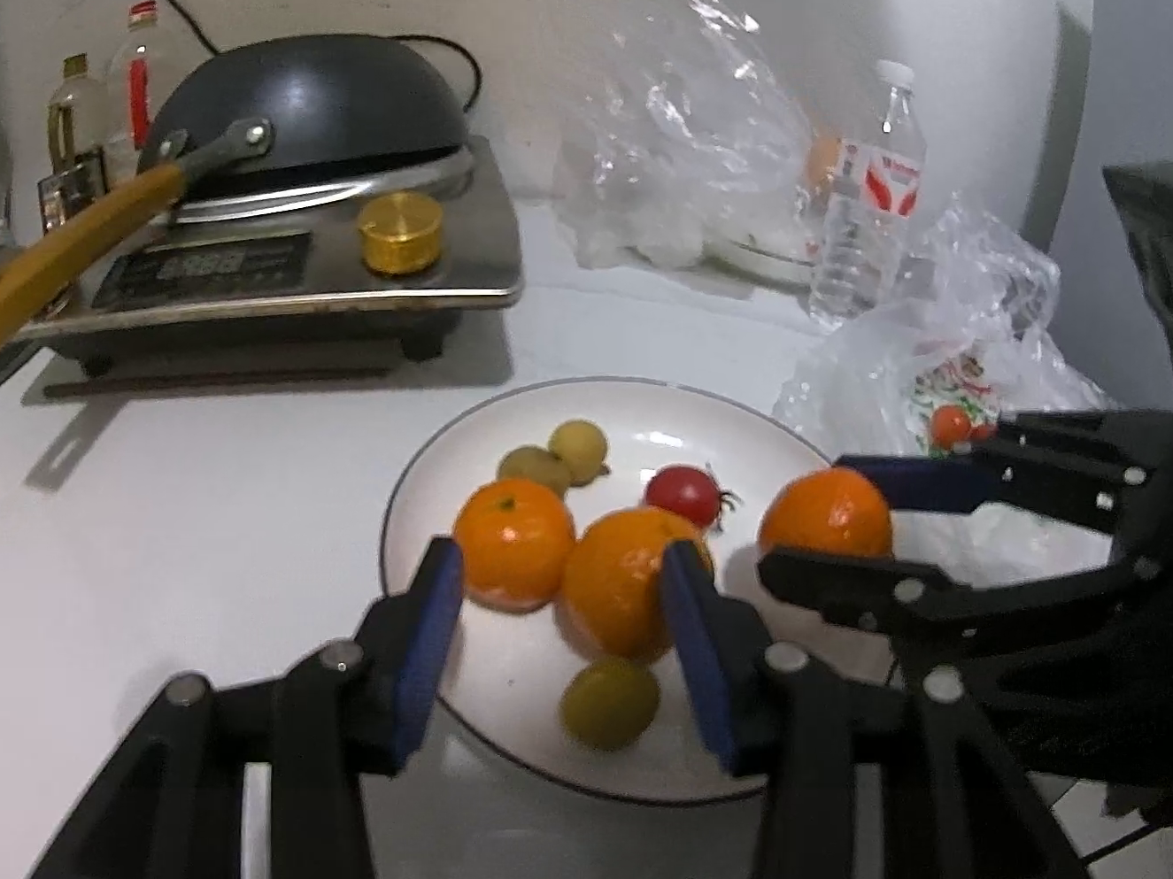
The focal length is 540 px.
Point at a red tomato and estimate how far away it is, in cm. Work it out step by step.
Location: (687, 491)
Opposite edges: (653, 475), (724, 508)
Apparent size = √((724 − 653)² + (508 − 475)²) = 78 px
Real size ≈ 2.9 cm
Depth = focal length × real size / apparent size = 540 × 2.9 / 78 = 20.1 cm
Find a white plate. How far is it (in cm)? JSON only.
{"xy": [510, 667], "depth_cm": 15.0}
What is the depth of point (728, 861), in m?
0.108
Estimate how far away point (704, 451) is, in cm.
23.1
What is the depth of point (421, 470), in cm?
18.5
